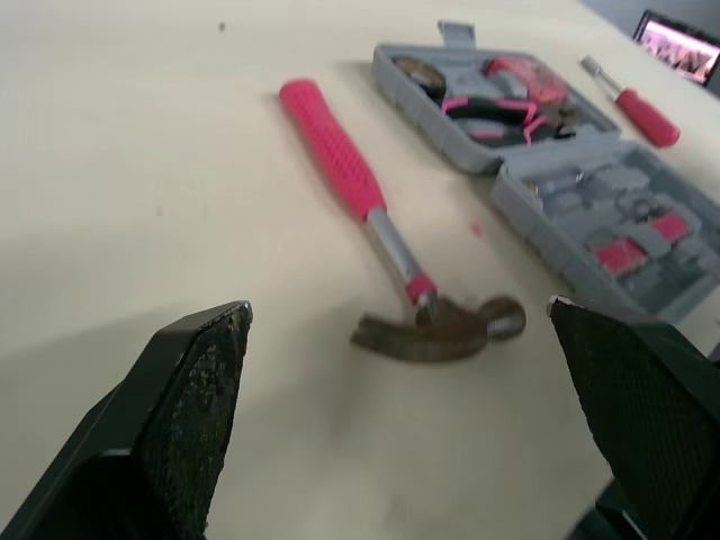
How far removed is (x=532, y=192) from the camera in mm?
251

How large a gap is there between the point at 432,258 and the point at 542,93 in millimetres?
227

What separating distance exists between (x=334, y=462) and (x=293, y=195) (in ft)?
0.40

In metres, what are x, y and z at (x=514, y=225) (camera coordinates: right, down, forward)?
(0.082, -0.025, 0.239)

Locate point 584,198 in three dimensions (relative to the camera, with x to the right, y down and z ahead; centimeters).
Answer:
(14.2, -4.7, 28.2)

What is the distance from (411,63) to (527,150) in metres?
0.10

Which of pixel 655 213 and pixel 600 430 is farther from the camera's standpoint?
pixel 655 213

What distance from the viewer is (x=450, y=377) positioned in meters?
0.17

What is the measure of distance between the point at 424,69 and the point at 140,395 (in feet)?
0.99

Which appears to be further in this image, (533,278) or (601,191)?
(601,191)

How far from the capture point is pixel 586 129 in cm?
34.2

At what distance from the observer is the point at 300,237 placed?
192 mm

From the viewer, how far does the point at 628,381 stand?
0.242 feet

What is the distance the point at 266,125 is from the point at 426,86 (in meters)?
0.12

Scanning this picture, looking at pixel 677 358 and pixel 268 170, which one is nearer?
pixel 677 358

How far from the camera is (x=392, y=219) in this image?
0.720 ft

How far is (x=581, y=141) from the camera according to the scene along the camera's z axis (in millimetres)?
314

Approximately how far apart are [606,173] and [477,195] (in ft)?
0.37

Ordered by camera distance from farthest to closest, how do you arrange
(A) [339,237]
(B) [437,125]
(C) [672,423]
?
(B) [437,125] > (A) [339,237] > (C) [672,423]

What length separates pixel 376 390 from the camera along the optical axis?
156 millimetres

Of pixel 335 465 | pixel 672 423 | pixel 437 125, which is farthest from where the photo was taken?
pixel 437 125

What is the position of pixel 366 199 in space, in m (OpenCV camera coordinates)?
(0.001, -0.033, 0.204)

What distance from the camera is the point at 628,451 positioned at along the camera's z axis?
0.243 ft
